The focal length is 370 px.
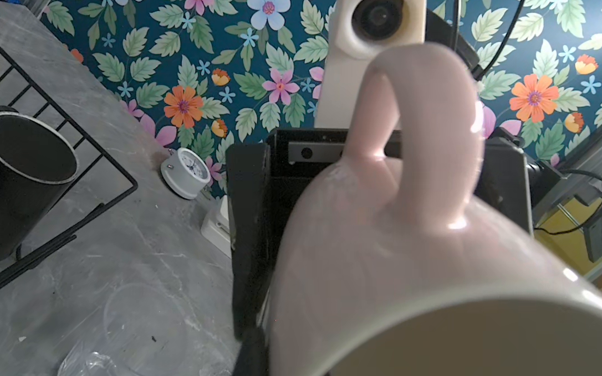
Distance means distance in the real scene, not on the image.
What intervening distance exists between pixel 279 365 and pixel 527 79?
0.823 m

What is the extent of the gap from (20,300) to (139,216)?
0.212 metres

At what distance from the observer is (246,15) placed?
28.40 inches

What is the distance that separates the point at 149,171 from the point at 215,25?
31.1cm

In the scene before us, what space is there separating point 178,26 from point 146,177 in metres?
0.316

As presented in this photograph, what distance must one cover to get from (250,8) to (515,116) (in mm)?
570

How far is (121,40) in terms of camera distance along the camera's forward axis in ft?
2.459

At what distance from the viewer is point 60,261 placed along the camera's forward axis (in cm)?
41.0

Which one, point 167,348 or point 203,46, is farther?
point 203,46

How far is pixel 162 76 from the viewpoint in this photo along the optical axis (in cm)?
76.9

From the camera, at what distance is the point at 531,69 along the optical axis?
0.720 m

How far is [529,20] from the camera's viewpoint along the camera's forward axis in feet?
2.273

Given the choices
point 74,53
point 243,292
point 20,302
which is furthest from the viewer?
point 74,53

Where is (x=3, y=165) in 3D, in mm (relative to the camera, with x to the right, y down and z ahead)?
(-225, -17, 270)

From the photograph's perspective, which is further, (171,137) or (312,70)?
(171,137)

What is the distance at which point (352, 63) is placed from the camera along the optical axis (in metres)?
0.166

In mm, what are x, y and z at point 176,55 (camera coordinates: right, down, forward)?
(-268, -265, 754)

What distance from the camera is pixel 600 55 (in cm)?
70.5

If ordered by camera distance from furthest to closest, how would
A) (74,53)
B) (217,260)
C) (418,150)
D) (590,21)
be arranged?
(74,53), (590,21), (217,260), (418,150)

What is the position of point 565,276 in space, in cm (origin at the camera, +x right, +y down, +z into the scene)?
(4.7, 1.4, 7.2)

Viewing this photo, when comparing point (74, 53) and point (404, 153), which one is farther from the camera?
point (74, 53)

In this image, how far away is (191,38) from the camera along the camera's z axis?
29.19 inches

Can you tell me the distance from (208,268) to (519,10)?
2.212 feet
